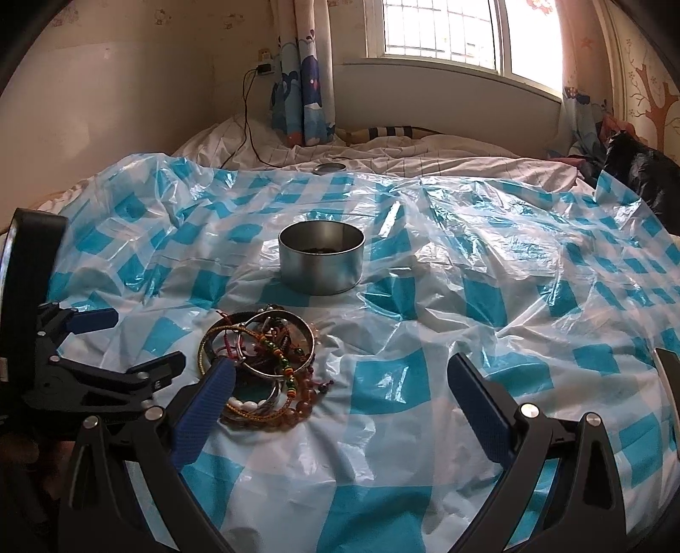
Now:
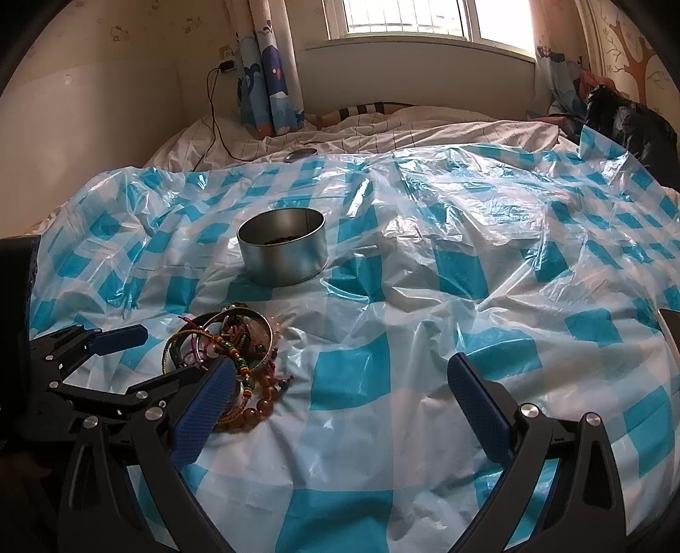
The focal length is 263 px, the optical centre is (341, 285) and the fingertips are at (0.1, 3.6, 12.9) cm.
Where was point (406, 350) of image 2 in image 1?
[443, 364]
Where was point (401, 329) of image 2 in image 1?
[437, 345]
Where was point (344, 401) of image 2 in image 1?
[383, 407]
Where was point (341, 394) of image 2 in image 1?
[380, 400]
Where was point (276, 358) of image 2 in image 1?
[314, 363]
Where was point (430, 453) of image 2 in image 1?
[459, 456]
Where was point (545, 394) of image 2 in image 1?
[555, 411]
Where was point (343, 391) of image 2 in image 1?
[382, 397]
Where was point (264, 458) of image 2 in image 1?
[305, 456]
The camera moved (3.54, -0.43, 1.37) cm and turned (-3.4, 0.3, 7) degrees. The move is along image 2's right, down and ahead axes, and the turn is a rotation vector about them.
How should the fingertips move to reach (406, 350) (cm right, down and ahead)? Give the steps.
Match in image 1: (443, 364)
Lens distortion: too large to triangulate
Depth ≈ 16.0 cm
Right of the camera ≈ 4.1 cm
Down from the camera ≈ 4.2 cm
From the fingertips = (right, down, depth) - fingertips = (4.1, 4.2, 16.0) - (0.1, 3.6, 12.9) = (4.0, 0.6, 3.1) cm
Between the fingers? no
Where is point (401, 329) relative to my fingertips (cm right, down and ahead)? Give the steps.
Match in image 1: (437, 345)
Lens distortion: too large to triangulate
Depth ≈ 17.8 cm
Right of the camera = (x - centre x) · depth / focal length = (401 - 341) · 17.8 / 263 = 4.1 cm
Down from the camera = (y - centre y) · depth / focal length = (329 - 285) · 17.8 / 263 = 3.0 cm
From the fingertips = (right, down, depth) - fingertips = (4.1, 3.0, 17.8) - (0.1, 3.6, 12.9) = (4.0, -0.6, 4.9) cm
Between the fingers? no
